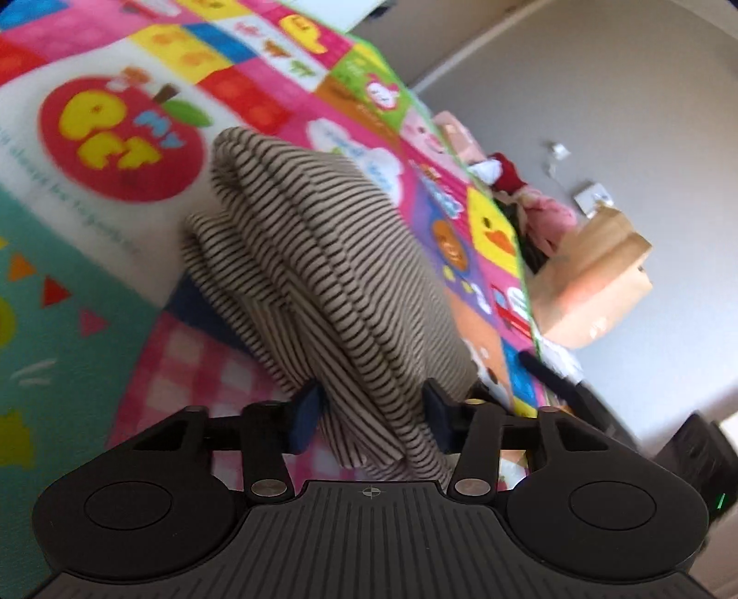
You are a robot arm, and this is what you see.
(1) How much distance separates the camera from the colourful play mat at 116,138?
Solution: Roughly 15.0 centimeters.
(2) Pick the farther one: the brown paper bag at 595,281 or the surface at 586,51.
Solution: The surface at 586,51 sits farther back.
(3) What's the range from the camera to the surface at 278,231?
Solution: It's 10.9 centimeters away.
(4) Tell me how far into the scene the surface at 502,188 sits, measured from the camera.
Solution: 119.6 centimeters from the camera.
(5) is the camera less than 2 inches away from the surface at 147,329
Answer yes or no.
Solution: no
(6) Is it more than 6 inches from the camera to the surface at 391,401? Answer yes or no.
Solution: no
